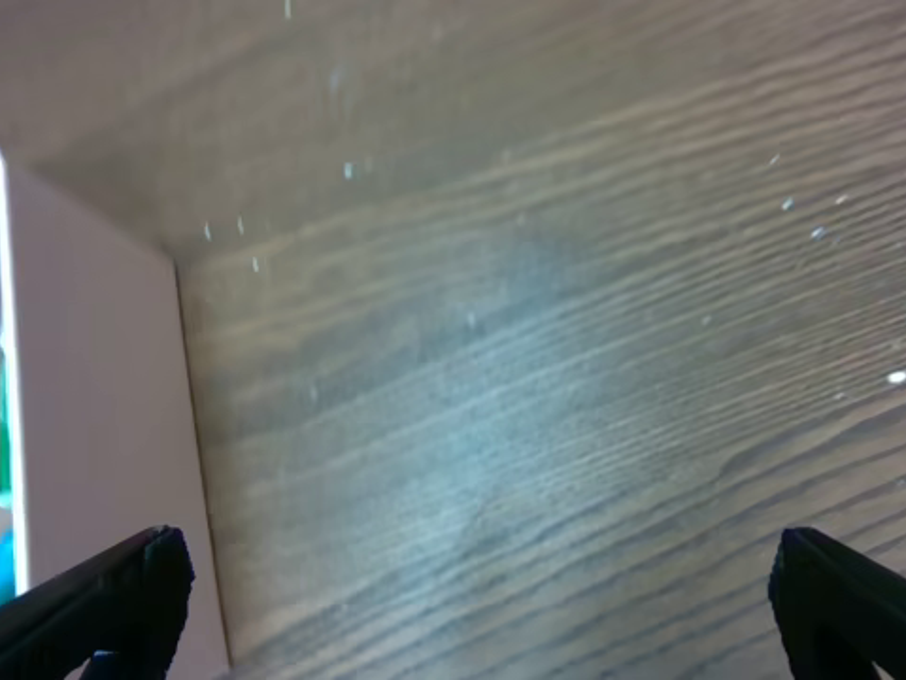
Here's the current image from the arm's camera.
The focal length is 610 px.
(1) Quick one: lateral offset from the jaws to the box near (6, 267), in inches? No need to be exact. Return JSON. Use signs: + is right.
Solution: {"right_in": -6}
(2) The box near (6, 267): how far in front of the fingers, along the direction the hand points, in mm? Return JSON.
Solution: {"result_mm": 109}
